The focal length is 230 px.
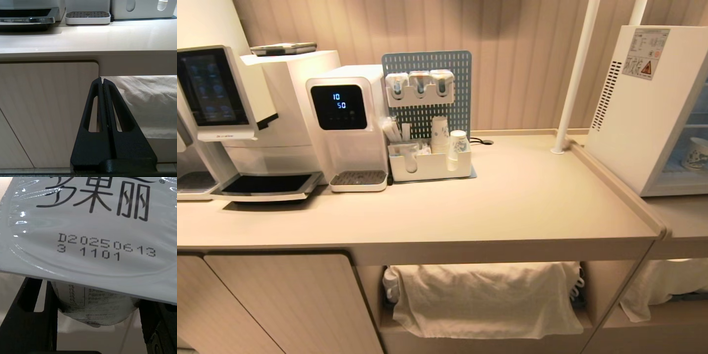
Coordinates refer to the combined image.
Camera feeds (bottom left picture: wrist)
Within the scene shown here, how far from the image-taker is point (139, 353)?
3.363 feet

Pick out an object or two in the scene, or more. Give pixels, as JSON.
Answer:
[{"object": "small foil-lidded plastic pot", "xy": [97, 215]}]

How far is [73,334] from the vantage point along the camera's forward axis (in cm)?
90.4

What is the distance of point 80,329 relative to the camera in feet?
2.831

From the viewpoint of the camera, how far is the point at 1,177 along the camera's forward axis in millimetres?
603

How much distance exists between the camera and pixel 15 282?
0.824m
